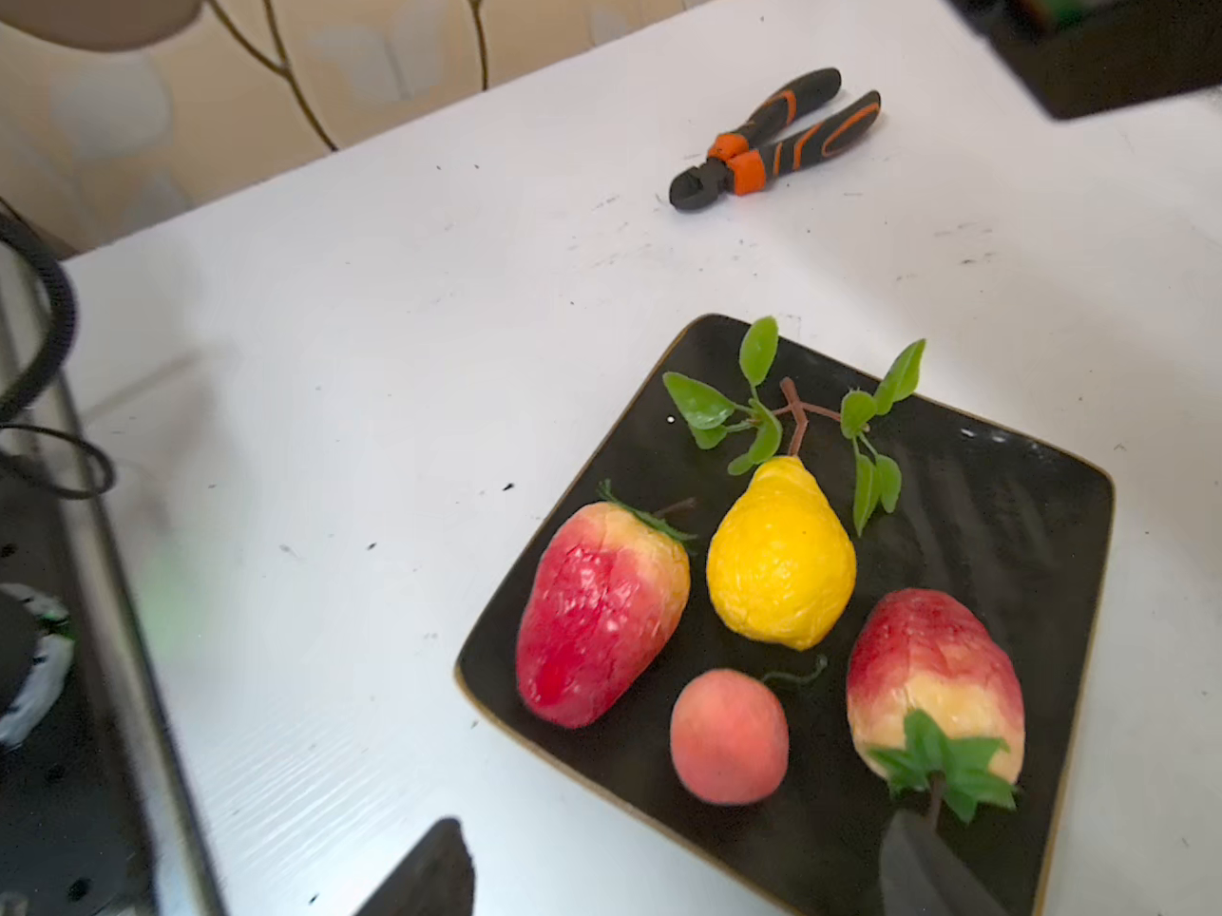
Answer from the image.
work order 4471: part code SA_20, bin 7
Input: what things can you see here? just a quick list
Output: plate, two strawberries, yellow pear, small pinkish fruit, pliers, black cable
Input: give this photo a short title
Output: fake fruit on a work table
Input: Jaw opening for the pink peach at pixel (730,734)?
Output: 37 millimetres.
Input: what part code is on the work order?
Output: the part code is SA_20.
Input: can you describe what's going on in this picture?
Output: a dark square plate with some fake-looking fruit sits on a scuffed white table, with a pair of black and orange pliers lying further back. dark gripper fingers poke in at the bottom, and there's some black equipment with a cable along the left edge.
